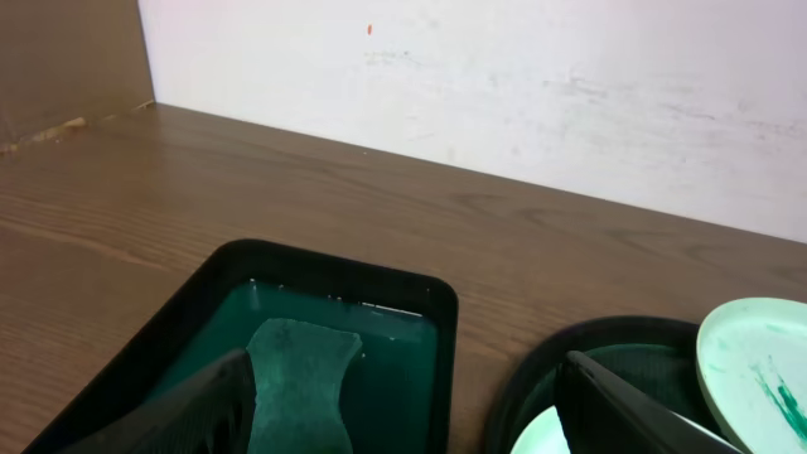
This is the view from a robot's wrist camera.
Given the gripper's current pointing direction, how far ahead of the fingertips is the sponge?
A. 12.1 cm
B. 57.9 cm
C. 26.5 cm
A.
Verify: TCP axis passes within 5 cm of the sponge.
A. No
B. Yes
A.
